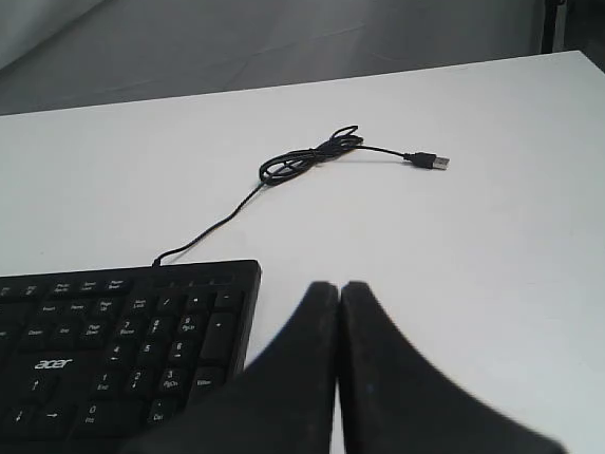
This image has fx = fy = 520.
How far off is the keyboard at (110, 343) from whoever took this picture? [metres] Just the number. 0.316
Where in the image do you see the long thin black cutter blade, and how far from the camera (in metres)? Not in the image
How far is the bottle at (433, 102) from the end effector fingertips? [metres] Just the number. Not found
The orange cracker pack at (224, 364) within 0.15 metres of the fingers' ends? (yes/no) No orange cracker pack in view
